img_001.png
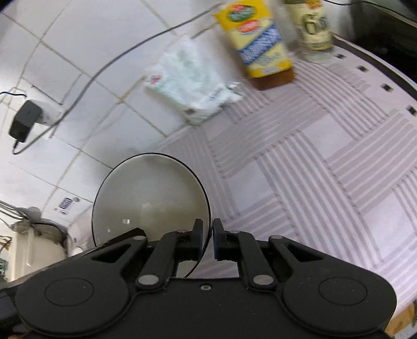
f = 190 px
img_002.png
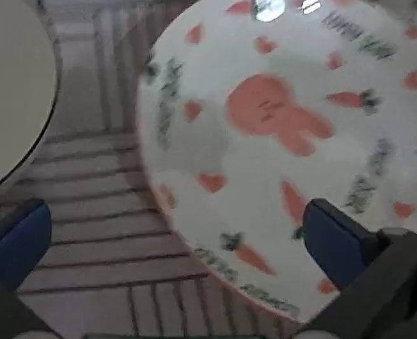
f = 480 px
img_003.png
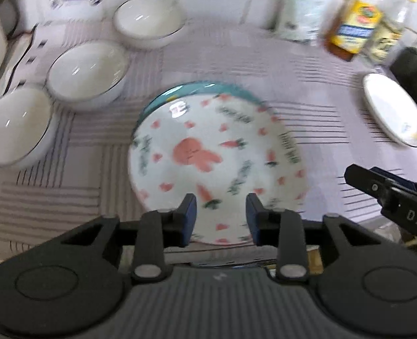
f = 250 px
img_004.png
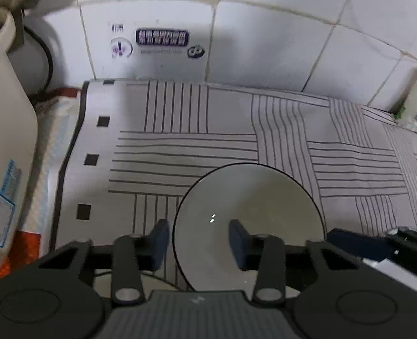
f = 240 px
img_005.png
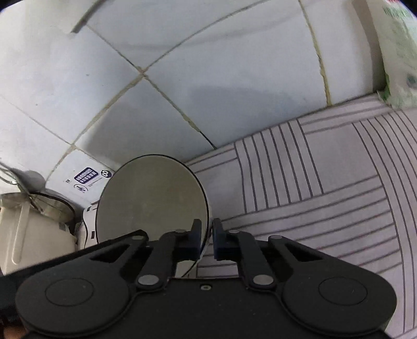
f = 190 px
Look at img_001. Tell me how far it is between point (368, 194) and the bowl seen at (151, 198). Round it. 22 centimetres
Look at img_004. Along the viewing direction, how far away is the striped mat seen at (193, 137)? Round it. 27 centimetres
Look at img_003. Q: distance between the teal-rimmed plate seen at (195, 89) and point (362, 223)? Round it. 31 centimetres
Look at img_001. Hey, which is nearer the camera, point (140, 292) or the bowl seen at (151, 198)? Point (140, 292)
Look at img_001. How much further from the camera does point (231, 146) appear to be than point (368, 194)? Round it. 14 centimetres
